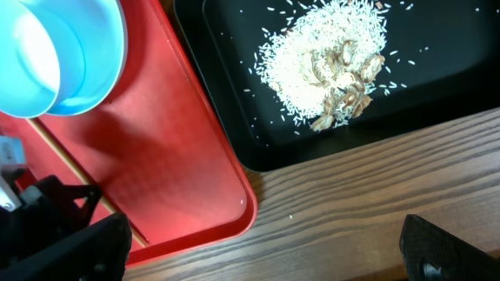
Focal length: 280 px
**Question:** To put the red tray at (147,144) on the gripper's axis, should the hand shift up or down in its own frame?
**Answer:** Down

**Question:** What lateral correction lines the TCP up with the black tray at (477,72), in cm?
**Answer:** Right by 18.9 cm

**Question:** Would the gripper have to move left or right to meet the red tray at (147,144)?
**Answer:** Left

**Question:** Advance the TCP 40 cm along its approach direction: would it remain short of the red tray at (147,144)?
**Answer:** No

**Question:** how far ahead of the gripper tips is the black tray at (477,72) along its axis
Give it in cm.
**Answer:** 17.6 cm

